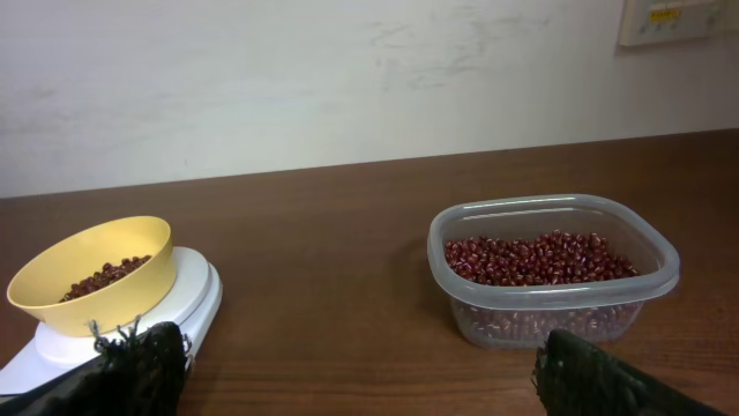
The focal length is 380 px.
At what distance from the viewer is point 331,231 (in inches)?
17.99

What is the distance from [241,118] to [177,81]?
109mm

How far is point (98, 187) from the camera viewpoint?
2.212 feet

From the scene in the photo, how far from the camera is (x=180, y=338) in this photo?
9.5 cm

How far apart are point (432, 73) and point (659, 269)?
0.409 m

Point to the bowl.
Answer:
(98,257)

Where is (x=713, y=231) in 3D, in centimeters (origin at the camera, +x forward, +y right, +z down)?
(37.3, 34.9, 2.4)

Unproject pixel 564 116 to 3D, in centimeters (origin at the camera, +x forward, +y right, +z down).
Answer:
(57.8, 30.7, -14.1)

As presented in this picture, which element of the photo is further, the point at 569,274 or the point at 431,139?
the point at 431,139

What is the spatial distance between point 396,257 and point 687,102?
524mm

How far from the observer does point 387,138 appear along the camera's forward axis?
1.991ft

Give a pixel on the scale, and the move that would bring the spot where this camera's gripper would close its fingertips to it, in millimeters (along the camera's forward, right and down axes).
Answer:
[189,303], offset (224, -150, 47)

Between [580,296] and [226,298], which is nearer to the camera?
[580,296]

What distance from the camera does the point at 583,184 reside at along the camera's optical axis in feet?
1.590

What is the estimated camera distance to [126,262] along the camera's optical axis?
0.364 metres

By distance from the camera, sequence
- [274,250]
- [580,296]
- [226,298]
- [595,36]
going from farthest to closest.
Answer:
[595,36], [274,250], [226,298], [580,296]

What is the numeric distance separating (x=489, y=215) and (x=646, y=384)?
269 millimetres

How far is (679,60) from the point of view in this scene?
532mm

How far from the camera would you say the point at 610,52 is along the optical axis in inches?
20.88
